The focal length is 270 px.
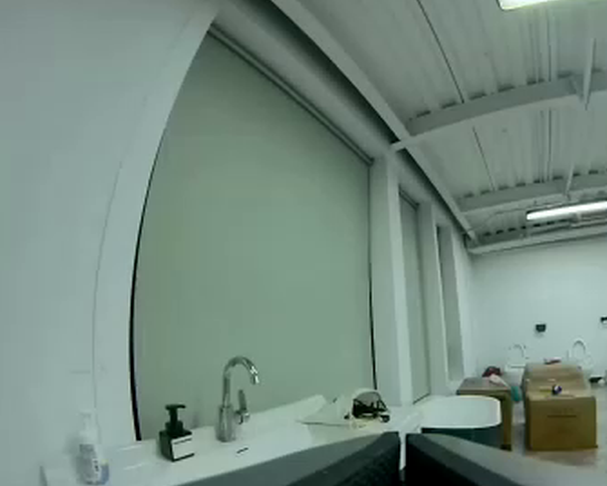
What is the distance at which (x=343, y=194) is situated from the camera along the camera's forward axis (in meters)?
2.000

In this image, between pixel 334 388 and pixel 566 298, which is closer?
pixel 334 388

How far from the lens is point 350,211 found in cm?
202.5

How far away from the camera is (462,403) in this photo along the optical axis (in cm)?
172.0

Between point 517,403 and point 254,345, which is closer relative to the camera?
point 254,345

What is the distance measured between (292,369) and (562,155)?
138.37 inches

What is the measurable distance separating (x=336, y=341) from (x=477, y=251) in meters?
4.098

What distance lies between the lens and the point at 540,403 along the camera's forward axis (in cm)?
140.5

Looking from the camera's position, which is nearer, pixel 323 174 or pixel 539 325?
pixel 323 174

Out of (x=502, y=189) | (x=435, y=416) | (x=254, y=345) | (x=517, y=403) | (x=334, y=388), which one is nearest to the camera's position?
(x=254, y=345)

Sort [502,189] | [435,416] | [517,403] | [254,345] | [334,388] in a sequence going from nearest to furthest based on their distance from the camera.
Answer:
[254,345] → [334,388] → [435,416] → [517,403] → [502,189]

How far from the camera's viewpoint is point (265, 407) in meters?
1.095

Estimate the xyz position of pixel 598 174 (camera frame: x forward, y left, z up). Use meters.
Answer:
(2.225, -3.637, 1.156)

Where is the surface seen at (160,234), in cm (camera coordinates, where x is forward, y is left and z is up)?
(102.4, 51.8, 4.1)

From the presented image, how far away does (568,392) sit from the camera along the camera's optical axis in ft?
4.555

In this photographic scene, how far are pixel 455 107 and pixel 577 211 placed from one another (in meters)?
2.476

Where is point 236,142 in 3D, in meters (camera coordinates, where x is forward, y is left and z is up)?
(1.378, 0.332, 0.480)

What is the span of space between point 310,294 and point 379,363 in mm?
846

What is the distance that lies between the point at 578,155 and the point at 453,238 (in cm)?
208.4

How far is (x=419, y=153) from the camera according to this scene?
2.440 meters

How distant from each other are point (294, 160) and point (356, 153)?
0.822 metres

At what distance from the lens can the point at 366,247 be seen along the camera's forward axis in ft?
6.949

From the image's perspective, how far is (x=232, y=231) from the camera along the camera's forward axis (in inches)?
49.39
